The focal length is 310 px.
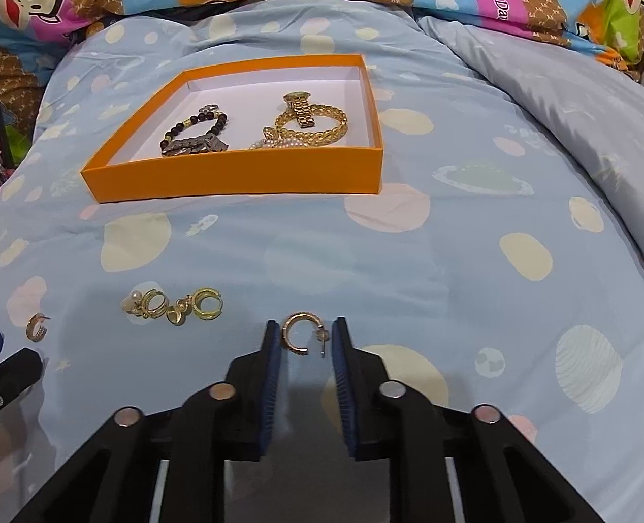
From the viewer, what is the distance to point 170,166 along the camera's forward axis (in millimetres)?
166

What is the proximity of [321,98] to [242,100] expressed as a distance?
0.261 feet

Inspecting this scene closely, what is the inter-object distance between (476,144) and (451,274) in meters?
0.136

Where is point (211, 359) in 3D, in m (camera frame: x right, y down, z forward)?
(-0.046, 0.041, 0.121)

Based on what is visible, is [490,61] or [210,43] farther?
[210,43]

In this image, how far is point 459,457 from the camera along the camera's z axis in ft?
0.216

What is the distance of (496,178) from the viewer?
188 mm

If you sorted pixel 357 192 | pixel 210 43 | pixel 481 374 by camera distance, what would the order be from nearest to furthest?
pixel 481 374
pixel 357 192
pixel 210 43

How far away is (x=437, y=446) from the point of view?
58mm

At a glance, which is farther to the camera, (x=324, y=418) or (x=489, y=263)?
(x=489, y=263)

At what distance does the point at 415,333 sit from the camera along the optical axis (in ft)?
0.409

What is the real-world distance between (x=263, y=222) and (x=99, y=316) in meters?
0.104

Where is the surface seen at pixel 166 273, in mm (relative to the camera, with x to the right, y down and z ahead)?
(-79, 6, 148)

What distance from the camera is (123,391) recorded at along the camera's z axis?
11.0 centimetres

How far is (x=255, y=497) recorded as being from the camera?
0.285ft

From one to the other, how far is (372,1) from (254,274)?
55.7 cm

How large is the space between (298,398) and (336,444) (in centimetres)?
2.3

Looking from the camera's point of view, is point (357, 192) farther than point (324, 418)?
Yes

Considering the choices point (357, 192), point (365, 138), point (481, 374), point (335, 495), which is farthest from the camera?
point (365, 138)

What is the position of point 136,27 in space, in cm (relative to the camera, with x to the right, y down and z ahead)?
(-35.0, -44.9, 40.0)

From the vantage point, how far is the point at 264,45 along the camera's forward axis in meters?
0.364

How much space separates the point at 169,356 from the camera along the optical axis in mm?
121

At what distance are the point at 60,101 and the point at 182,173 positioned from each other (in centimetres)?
56.5
